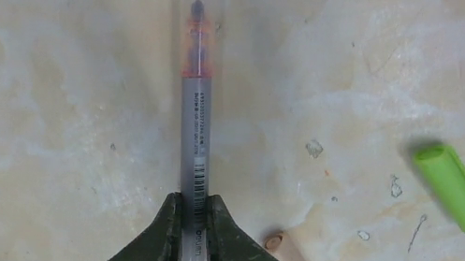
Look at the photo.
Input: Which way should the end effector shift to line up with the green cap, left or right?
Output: Relative to the end effector, the green cap falls on the right.
